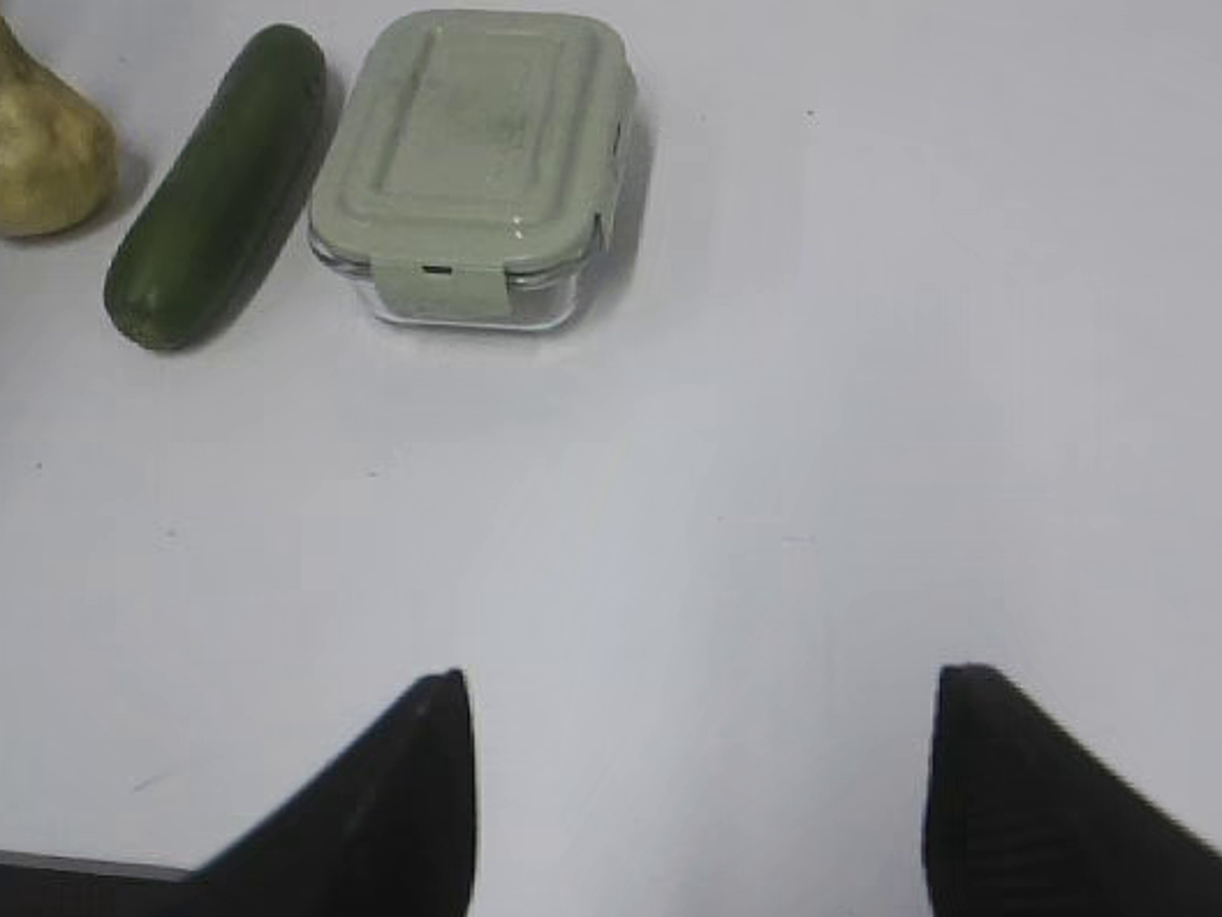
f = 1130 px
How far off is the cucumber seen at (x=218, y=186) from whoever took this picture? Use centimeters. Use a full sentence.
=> From the lens, the cucumber seen at (x=218, y=186) is about 42.4 cm away.
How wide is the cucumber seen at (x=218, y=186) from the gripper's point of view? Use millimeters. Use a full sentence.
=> The span of the cucumber seen at (x=218, y=186) from edge to edge is 49 mm.
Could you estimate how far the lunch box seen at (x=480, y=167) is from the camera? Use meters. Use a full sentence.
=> The lunch box seen at (x=480, y=167) sits 0.395 m from the camera.
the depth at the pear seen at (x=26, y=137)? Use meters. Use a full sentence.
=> From where the picture was taken, the pear seen at (x=26, y=137) is about 0.429 m away.
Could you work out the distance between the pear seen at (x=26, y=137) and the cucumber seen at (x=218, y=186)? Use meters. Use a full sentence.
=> The 3D distance between the pear seen at (x=26, y=137) and the cucumber seen at (x=218, y=186) comes to 0.077 m.
